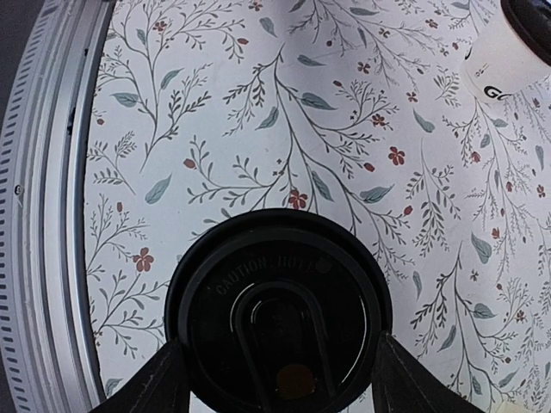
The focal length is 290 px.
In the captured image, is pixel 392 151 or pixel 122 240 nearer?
pixel 122 240

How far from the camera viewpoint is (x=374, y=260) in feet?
0.339

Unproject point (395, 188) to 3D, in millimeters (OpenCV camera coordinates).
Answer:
(100, -14, 233)

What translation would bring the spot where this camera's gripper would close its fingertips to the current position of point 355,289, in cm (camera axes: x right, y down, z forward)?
(2.6, -2.3, 0.3)

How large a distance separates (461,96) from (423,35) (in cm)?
8.4

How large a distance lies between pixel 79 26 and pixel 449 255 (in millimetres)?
473

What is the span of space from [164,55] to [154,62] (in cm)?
1.2

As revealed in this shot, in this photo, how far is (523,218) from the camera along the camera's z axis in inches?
9.21

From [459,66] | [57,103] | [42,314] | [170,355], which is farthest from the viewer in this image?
[459,66]

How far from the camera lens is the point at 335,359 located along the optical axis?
8.9 centimetres

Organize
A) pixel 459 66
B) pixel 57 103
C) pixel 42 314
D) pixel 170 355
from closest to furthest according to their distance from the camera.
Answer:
1. pixel 170 355
2. pixel 42 314
3. pixel 57 103
4. pixel 459 66

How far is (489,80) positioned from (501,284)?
20.2 centimetres

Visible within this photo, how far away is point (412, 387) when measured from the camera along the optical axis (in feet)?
0.191

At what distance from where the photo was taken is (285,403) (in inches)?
3.34

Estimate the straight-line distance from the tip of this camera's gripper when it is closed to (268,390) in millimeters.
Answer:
14

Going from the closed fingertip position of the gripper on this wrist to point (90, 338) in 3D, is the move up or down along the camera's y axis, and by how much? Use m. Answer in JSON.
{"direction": "down", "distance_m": 0.063}

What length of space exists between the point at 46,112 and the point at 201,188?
8.02 inches

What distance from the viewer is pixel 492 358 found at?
8.16 inches

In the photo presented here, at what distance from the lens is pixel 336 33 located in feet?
0.853

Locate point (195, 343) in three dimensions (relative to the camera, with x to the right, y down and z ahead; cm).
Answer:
(-2.8, 4.9, 9.2)

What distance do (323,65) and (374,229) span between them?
0.510 ft

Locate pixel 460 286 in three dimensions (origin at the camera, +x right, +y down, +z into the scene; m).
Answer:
(0.163, 0.073, 0.220)

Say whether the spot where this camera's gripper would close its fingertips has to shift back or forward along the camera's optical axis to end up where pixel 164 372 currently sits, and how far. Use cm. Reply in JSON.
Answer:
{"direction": "back", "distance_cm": 2.4}

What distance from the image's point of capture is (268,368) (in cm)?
8.9

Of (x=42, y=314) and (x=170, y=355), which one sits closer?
(x=170, y=355)

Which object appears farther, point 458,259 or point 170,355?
point 458,259

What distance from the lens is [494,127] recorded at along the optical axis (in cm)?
25.1
